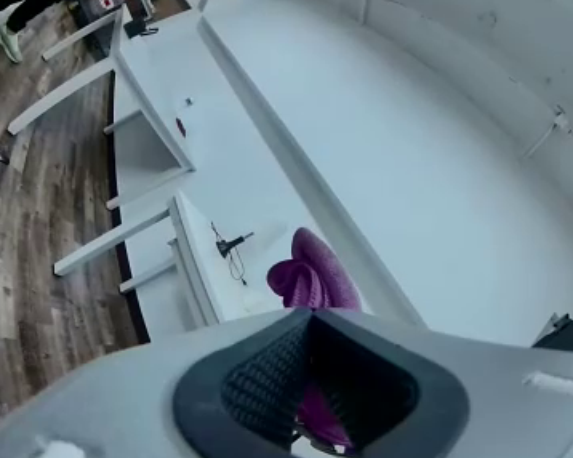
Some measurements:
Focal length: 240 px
Question: The point at [474, 93] and the point at [344, 26]: which is further from the camera?
Answer: The point at [344, 26].

Question: Find the depth of the point at [271, 36].
Answer: 2.05 m.

Question: How far from the camera would you say the point at [202, 31] is?
Answer: 2.52 m.

Question: Are the camera and the point at [132, 279] less than 2 m apart? Return a boolean.
Answer: True

